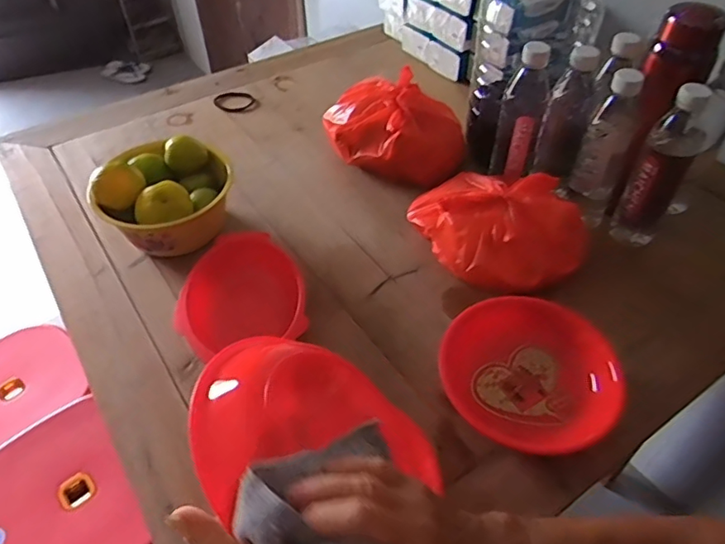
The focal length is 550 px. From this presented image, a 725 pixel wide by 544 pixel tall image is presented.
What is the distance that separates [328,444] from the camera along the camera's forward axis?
0.385 metres

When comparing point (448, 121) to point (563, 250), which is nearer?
point (563, 250)

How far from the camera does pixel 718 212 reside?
2.682 feet

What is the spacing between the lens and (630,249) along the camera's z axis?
0.753 meters

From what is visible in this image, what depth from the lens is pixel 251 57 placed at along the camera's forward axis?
5.321 feet

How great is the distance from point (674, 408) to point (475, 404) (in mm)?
239

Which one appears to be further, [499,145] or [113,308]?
[499,145]

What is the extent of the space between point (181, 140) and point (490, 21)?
454 mm

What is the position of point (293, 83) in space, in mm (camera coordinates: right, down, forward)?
(-131, -360, 1050)

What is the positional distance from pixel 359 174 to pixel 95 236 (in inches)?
15.71

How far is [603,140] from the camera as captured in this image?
0.721 metres

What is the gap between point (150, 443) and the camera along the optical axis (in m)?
0.578

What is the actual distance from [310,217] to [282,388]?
459mm

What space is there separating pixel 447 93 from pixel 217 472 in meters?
0.927

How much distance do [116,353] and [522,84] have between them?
23.99 inches

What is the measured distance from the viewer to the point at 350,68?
1083mm

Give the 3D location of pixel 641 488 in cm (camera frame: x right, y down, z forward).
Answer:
(70.9, 54.9, 139.7)

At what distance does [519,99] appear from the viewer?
744mm

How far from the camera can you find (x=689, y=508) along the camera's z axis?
1.364 meters

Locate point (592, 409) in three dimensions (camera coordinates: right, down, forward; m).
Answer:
(0.232, 0.139, 0.557)

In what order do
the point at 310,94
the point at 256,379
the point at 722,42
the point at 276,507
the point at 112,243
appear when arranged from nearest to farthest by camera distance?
the point at 276,507, the point at 256,379, the point at 722,42, the point at 112,243, the point at 310,94

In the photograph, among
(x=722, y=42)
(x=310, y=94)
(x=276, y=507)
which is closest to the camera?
(x=276, y=507)

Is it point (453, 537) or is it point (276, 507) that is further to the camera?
point (453, 537)
